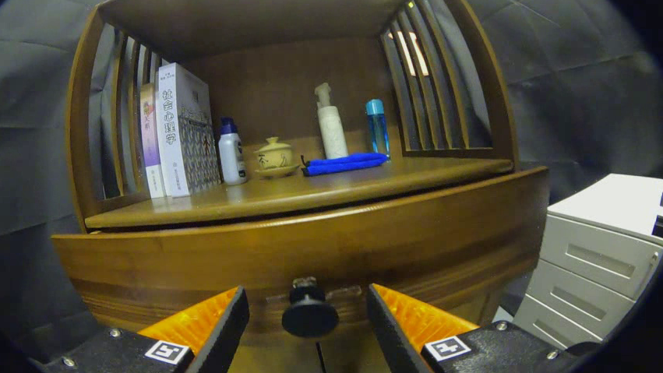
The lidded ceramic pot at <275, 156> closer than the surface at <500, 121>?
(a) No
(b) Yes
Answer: a
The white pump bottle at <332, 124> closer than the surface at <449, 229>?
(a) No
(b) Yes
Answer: a
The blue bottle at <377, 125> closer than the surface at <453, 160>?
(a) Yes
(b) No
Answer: b
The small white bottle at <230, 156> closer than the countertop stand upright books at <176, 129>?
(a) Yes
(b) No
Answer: b
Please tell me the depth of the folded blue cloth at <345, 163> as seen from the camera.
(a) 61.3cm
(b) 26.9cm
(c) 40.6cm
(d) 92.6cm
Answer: c
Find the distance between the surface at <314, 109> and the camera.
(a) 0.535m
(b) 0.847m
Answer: a
